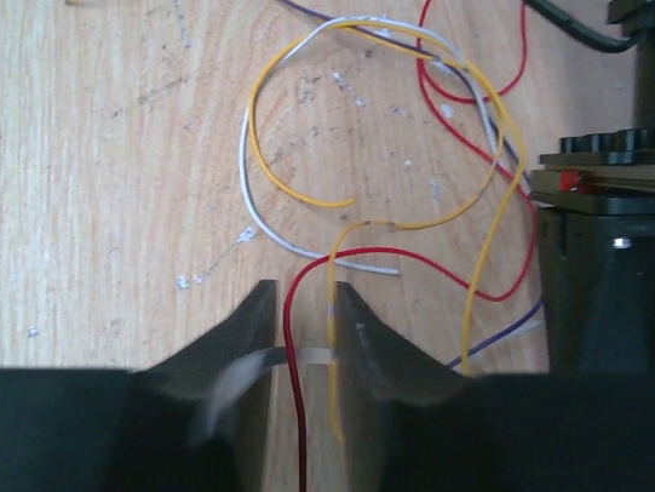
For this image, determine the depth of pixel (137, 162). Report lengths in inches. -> Looks like 6.9in.
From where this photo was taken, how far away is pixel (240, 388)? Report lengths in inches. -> The camera is 3.4in from pixel (240, 388).
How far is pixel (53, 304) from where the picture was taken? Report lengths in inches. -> Somewhere near 6.3in.
